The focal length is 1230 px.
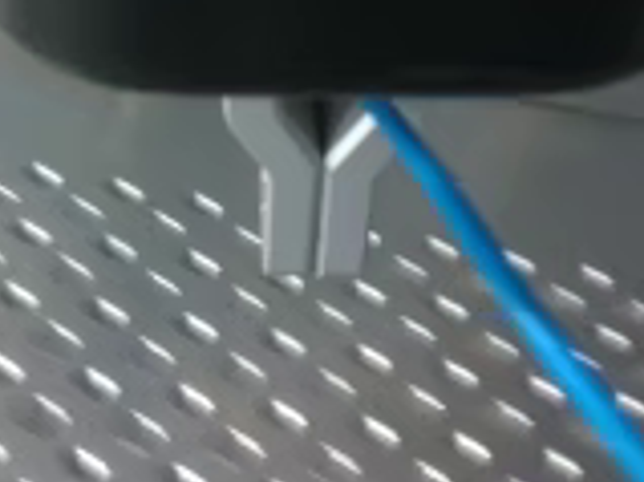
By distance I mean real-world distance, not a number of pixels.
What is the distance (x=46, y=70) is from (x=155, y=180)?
1.88 inches

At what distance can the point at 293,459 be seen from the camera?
255 millimetres

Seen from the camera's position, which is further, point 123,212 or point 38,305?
point 123,212

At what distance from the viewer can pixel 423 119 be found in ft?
1.143

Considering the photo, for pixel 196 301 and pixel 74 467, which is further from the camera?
pixel 196 301

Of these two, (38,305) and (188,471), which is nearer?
(188,471)

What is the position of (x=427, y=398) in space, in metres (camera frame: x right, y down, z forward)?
(0.023, 0.035, 0.276)

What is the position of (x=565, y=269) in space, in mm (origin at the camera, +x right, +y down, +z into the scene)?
(61, 7, 317)

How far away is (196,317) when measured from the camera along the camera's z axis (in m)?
0.276

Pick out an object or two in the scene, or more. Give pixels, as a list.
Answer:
- blue cable (565,374)

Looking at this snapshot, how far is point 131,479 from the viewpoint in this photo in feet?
0.795

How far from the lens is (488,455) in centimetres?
26.9

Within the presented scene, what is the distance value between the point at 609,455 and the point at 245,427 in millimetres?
82

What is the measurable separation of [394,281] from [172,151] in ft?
0.216

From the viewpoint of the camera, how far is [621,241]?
33.2cm

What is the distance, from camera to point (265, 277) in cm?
29.0

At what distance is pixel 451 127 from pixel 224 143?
68mm

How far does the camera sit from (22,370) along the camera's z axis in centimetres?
25.4
